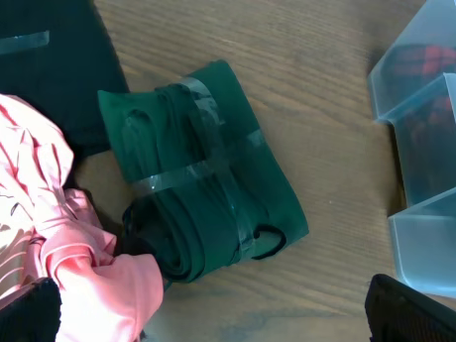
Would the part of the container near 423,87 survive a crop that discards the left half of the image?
yes
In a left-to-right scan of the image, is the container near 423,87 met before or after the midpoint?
after
